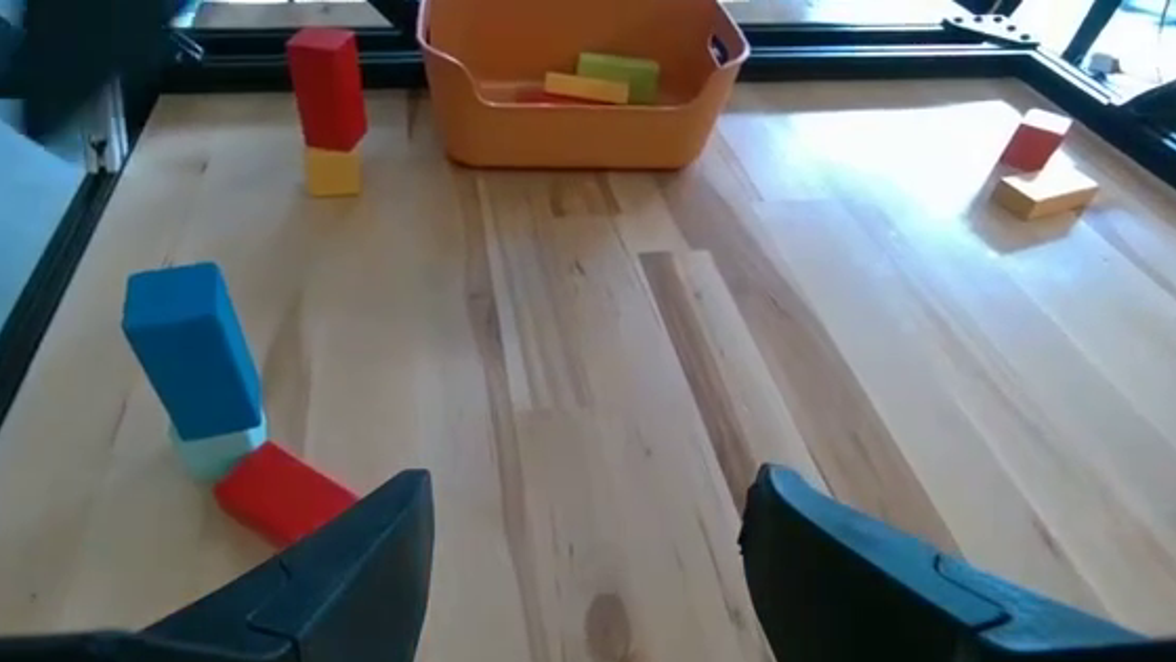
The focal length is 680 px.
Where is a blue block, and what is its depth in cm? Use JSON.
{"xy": [181, 322], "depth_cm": 22.3}
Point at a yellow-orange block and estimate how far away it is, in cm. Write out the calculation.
Location: (330, 167)
Opposite edges: (305, 171), (360, 171)
Apparent span = 360 − 305 = 55 px
Actual span ≈ 3.3 cm
Depth = focal length × actual span / apparent span = 680 × 3.3 / 55 = 40.8 cm
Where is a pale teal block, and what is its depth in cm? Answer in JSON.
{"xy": [213, 452], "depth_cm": 27.1}
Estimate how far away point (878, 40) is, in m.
0.619
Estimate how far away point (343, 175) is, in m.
0.423
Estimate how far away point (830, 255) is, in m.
0.414
